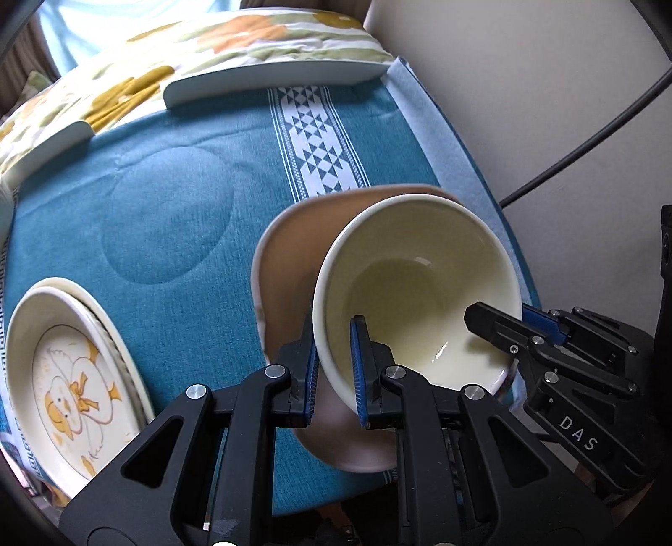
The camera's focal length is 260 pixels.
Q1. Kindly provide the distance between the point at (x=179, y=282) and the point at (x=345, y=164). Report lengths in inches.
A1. My estimate is 6.6 inches.

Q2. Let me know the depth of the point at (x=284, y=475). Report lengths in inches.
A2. 5.1 inches.

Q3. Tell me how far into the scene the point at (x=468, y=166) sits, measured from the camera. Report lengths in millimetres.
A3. Approximately 183 millimetres.

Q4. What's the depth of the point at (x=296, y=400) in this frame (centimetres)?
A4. Looks like 6.9 centimetres.

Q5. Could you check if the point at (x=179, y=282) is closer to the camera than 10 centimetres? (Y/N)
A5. N

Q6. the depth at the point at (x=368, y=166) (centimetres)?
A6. Its depth is about 22.6 centimetres.

